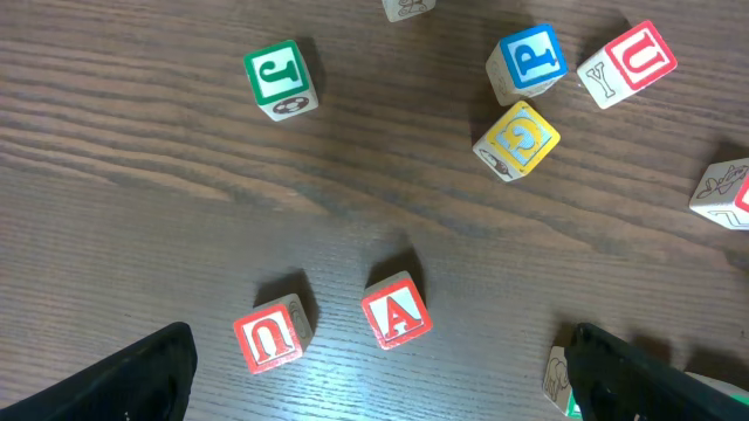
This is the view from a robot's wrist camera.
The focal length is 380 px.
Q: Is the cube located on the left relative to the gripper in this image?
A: no
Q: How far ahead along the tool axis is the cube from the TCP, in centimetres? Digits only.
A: 8.4
